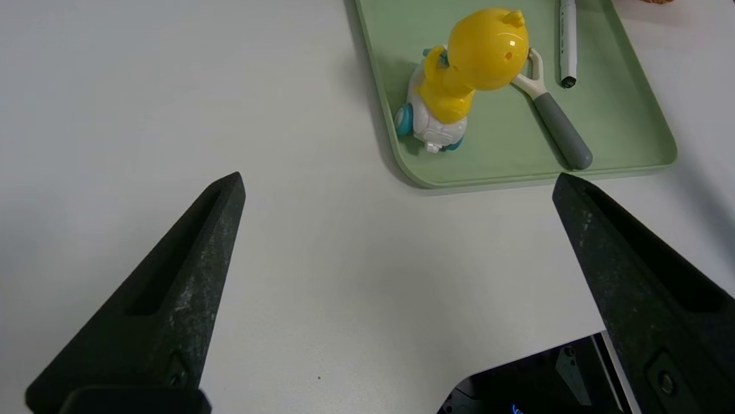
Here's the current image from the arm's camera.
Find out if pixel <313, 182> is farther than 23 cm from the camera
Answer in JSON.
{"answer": true}

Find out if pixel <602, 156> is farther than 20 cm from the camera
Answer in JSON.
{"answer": true}

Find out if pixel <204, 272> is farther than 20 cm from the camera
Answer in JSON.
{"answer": false}

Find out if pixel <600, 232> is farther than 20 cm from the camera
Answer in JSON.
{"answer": false}

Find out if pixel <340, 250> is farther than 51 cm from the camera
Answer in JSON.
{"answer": false}

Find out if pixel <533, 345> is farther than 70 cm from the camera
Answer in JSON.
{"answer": false}

